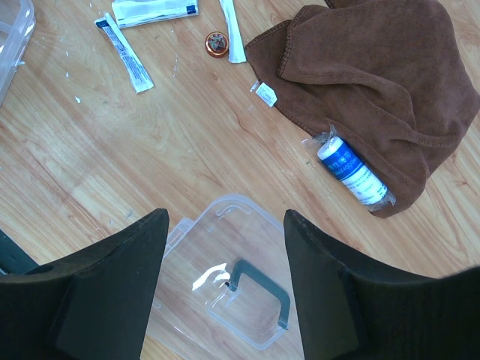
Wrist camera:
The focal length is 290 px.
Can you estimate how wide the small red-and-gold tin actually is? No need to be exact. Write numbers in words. twenty-six millimetres
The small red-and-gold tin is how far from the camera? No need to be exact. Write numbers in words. three hundred ten millimetres
